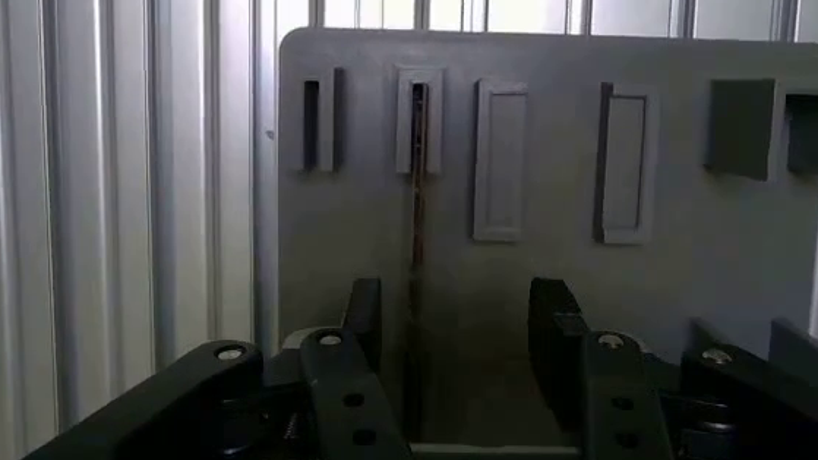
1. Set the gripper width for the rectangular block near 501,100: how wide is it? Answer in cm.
1.8 cm
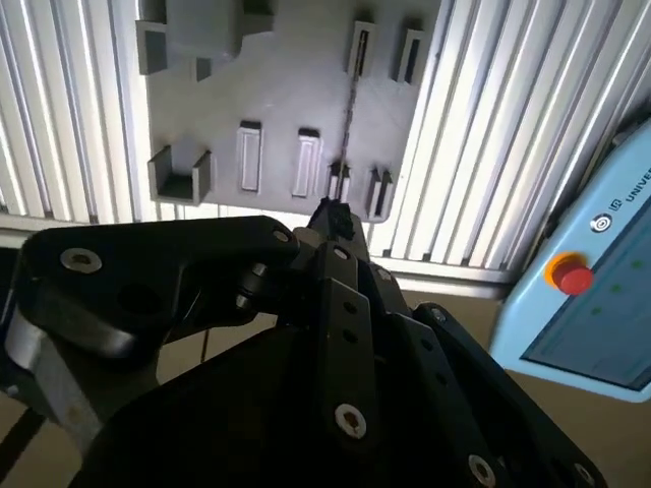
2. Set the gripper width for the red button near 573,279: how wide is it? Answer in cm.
3.1 cm
